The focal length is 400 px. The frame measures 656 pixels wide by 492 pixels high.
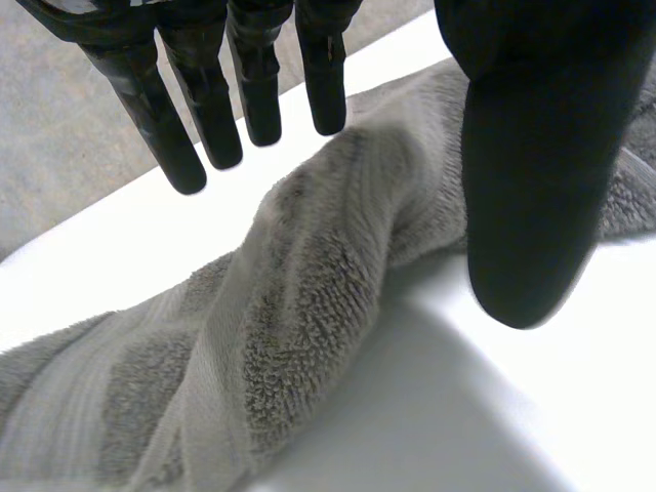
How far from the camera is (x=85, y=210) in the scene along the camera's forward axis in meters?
0.627

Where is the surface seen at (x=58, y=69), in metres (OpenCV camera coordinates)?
(-0.378, -0.253, 0.558)

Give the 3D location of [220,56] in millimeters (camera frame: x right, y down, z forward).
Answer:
(-170, -303, 628)

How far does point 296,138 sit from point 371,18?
1.084 feet

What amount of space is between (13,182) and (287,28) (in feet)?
1.576

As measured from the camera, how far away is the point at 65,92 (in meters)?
0.571

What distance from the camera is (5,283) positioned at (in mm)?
516

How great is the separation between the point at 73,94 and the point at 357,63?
16.98 inches

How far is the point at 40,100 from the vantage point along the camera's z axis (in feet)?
1.850

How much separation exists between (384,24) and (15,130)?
608 mm

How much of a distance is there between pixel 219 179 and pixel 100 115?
0.248m

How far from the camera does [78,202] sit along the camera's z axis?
0.632m

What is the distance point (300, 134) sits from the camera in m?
0.528

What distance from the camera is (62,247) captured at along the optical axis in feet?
1.766

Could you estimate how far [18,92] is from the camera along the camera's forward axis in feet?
1.809

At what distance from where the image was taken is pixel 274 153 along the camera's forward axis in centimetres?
51.4

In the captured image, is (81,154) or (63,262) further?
(81,154)

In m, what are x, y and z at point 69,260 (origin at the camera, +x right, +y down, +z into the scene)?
(-0.320, 0.014, 0.492)

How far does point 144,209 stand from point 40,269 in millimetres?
149
